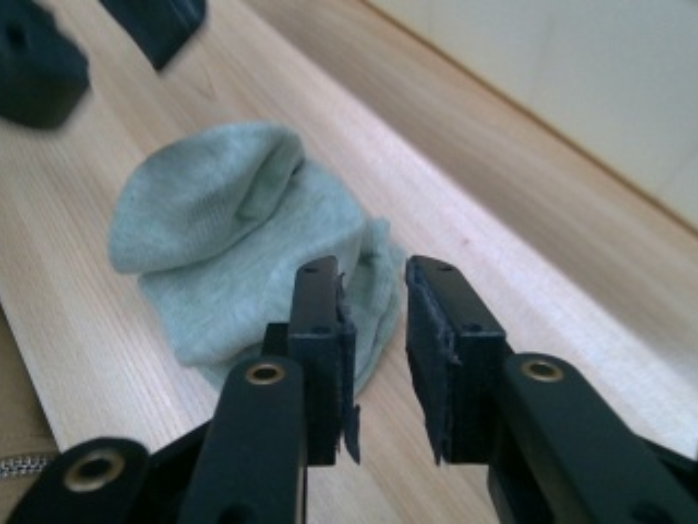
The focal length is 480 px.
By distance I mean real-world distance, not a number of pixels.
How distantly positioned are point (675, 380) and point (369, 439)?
97 millimetres

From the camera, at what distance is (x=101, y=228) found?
20.3 centimetres

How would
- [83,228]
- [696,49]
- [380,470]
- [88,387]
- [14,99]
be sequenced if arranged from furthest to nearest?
[83,228], [88,387], [380,470], [696,49], [14,99]

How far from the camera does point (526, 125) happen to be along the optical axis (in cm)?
19.8

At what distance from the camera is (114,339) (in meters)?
0.179

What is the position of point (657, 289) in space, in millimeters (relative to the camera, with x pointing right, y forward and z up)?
(104, 163, -9)

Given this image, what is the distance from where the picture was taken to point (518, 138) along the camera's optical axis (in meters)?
0.196

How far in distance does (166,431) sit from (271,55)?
0.590ft

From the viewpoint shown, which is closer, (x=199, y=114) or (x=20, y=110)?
(x=20, y=110)

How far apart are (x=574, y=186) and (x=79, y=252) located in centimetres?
20.4

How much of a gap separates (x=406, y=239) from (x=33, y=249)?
0.532 ft

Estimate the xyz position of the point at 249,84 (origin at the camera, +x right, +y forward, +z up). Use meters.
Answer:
(-0.049, 0.229, 0.087)

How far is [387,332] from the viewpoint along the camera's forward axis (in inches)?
6.47

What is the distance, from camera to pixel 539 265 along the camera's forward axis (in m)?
0.172

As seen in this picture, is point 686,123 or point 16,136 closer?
point 686,123

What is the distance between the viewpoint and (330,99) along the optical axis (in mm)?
218

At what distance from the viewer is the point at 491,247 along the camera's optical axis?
6.97 inches

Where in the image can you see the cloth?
(221, 230)
